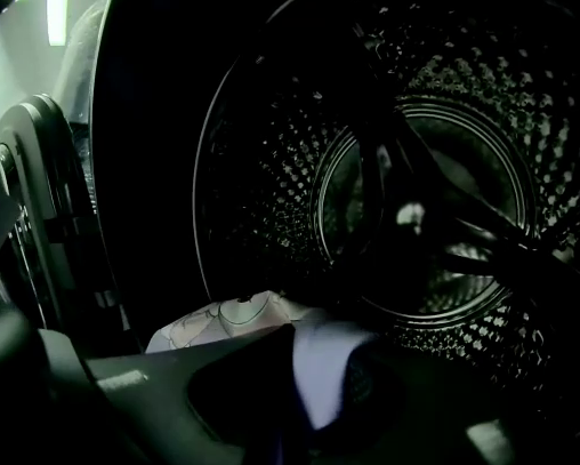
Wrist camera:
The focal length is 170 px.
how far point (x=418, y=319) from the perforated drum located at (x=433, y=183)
I'd say 31.6 centimeters.
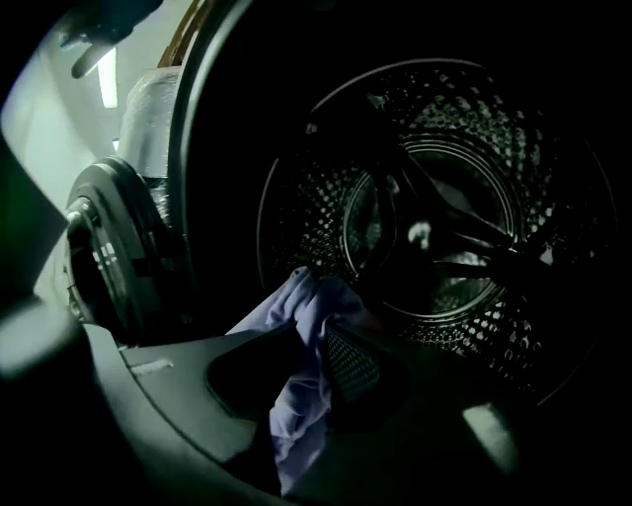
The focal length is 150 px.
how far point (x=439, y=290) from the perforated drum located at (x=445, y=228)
I'd say 17.2 centimeters.
